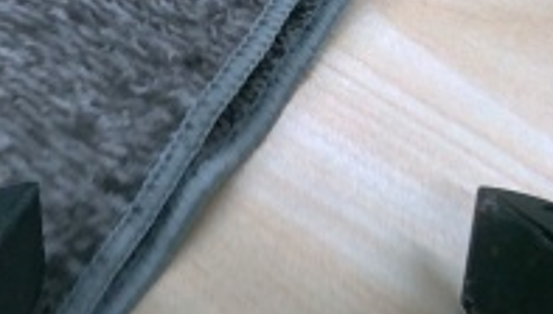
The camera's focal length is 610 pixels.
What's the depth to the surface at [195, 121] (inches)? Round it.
5

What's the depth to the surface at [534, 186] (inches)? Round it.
5

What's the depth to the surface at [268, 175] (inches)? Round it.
5

